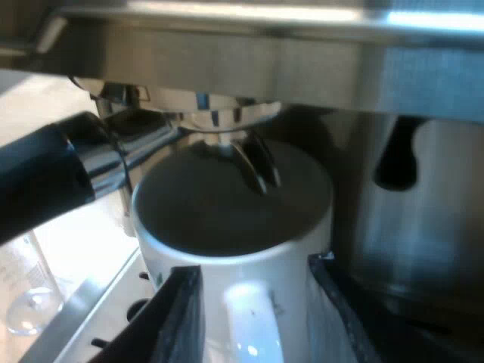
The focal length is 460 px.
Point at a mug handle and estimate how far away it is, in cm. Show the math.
Position in the image: (254, 332)
Edge pixels: (230, 328), (275, 320)
Apparent size = √((275 − 230)² + (328 − 320)²) = 46 px
Physical size ≈ 1.5 cm
Depth = focal length × physical size / apparent size = 460 × 1.5 / 46 = 15.0 cm
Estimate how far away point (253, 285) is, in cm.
16.5
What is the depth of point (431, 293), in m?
0.247
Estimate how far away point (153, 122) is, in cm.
14.7
